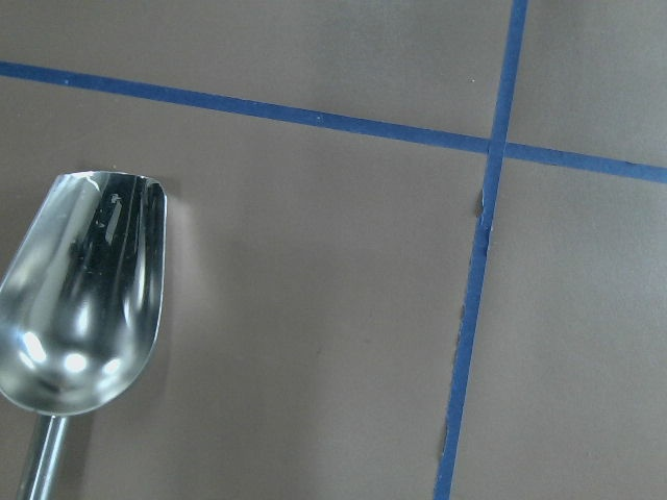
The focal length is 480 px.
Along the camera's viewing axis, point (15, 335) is 28.6 centimetres out.
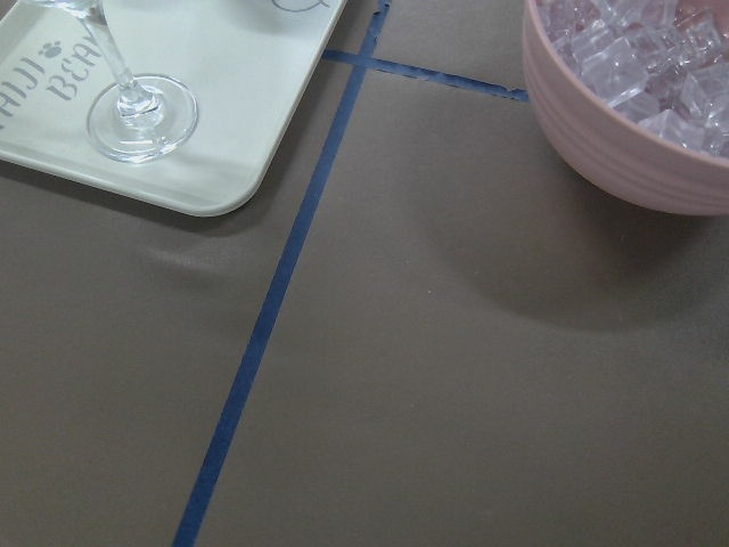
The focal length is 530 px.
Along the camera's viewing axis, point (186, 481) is 26.0 centimetres out.
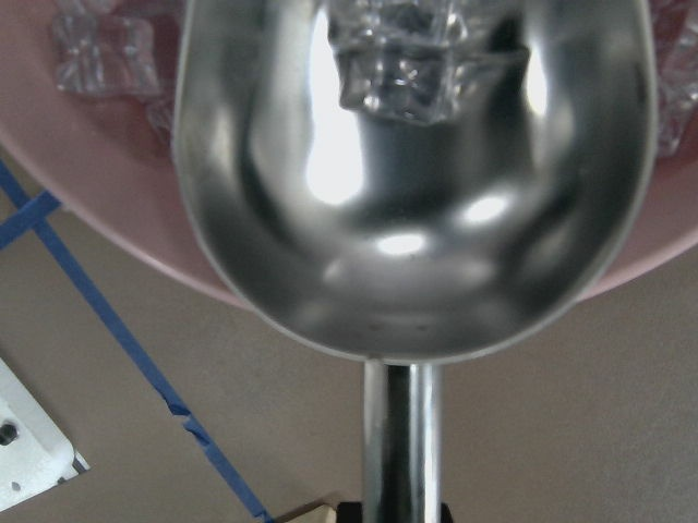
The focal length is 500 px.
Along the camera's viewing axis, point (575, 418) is 22.5 centimetres out.
